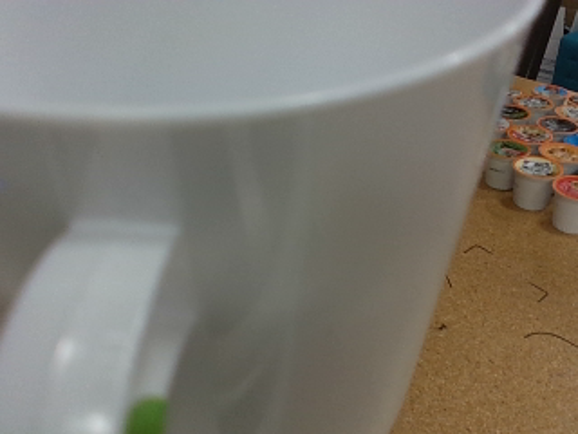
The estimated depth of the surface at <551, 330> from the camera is 0.450 meters.
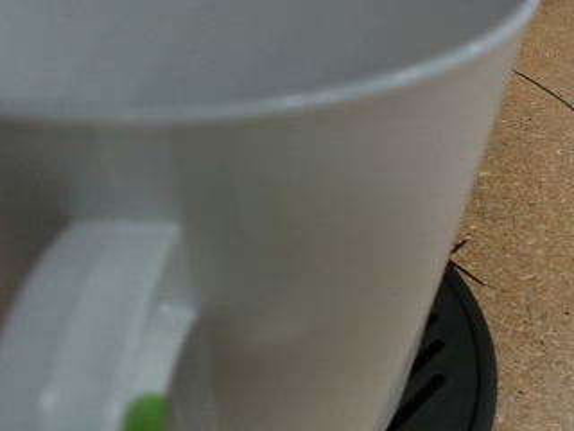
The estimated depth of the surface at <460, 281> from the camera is 0.165 meters.
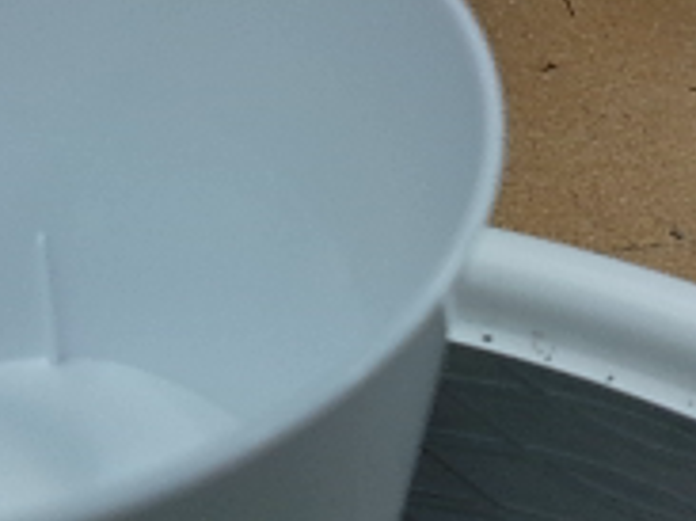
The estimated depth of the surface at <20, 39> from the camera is 0.107 meters.
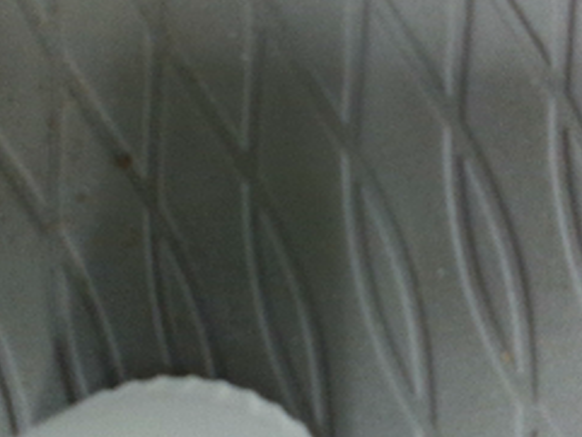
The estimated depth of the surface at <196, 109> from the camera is 0.070 meters.
